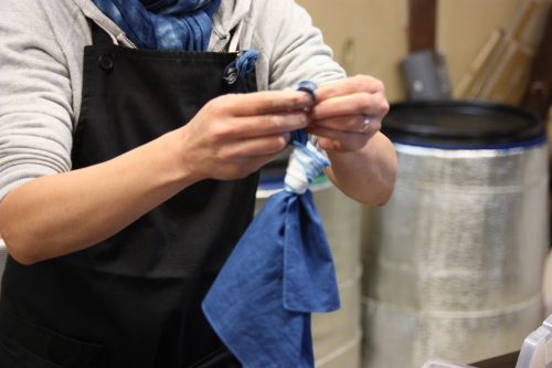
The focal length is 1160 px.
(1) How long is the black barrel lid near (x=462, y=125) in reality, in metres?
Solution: Roughly 0.43 m.
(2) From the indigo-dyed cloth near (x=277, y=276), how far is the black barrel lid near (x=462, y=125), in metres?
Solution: Somewhere around 1.76 m.
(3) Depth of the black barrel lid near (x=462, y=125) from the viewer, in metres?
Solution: 3.17 m.
